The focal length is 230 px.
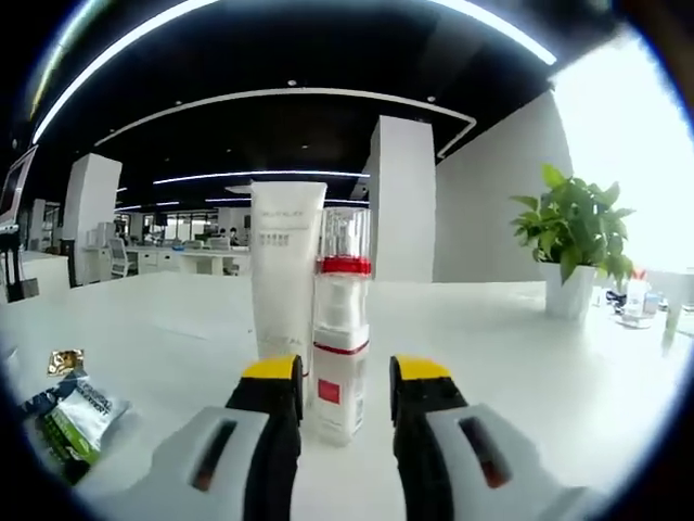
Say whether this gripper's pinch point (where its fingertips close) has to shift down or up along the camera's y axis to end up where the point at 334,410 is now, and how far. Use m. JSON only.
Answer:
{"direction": "down", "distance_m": 0.042}

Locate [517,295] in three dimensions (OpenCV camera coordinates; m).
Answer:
(0.616, 0.130, 0.639)

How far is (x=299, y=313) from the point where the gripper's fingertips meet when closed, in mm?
61

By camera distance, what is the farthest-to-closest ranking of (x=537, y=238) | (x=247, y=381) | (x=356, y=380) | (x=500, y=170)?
(x=500, y=170), (x=537, y=238), (x=356, y=380), (x=247, y=381)

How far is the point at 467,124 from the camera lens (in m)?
2.32

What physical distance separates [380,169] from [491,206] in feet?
4.59

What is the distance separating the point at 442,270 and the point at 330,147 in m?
2.72

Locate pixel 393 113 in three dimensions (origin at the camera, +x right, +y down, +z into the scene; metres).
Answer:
(0.619, -1.900, 2.493)

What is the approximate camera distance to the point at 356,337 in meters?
0.12

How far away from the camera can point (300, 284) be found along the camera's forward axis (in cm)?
16.6

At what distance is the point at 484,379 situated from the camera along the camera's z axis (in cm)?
19.7

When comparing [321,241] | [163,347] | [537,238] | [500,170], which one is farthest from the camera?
[500,170]

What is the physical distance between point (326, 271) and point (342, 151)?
3.96 metres

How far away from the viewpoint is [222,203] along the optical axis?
425.7 cm

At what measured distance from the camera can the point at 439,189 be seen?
11.205ft

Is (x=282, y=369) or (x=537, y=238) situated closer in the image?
(x=282, y=369)

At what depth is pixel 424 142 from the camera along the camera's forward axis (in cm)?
257.0

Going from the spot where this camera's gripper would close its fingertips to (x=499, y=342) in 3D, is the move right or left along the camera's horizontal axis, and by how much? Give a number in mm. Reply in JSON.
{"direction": "right", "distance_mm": 238}

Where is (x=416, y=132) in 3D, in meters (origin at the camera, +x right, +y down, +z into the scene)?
(0.927, -1.640, 2.539)

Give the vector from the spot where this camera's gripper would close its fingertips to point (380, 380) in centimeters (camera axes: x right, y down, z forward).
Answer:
(2.6, 7.4, 9.0)

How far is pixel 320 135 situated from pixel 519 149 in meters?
2.77

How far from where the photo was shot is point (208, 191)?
13.649 ft

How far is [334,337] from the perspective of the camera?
124mm

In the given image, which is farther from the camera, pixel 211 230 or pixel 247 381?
pixel 211 230

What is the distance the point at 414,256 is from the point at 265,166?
3.41m

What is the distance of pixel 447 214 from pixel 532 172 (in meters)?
1.71
